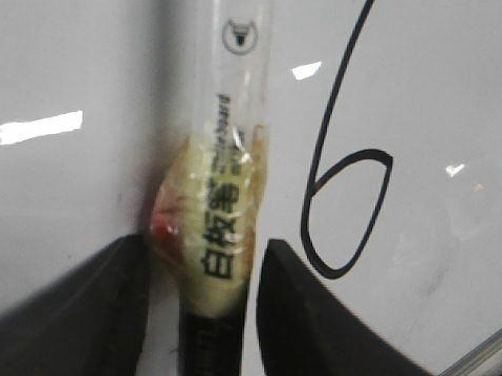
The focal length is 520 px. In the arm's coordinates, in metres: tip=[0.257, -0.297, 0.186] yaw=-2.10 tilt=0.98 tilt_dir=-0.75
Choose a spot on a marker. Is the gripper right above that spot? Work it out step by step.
Marker: pixel (208, 201)
Going straight down, the gripper lands at: (201, 275)
Gap right in the image ≈ -0.007 m
Gap up in the image ≈ 0.008 m
Image right, in the arm's axes = (cos(yaw), sin(yaw)) = (cos(-2.10), sin(-2.10)) = (-0.505, -0.863)
Image up, in the arm's axes = (-sin(yaw), cos(yaw)) = (0.863, -0.505)
Move = gap right * image right + gap up * image up = -0.007 * (-0.505, -0.863) + 0.008 * (0.863, -0.505) = (0.010, 0.002) m
Goal = tip + move = (0.257, -0.297) + (0.010, 0.002) = (0.267, -0.295) m
Length of the move = sqrt(0.010^2 + 0.002^2) = 0.010 m
Lined up (within 0.02 m)? 0.010 < 0.02, so yes
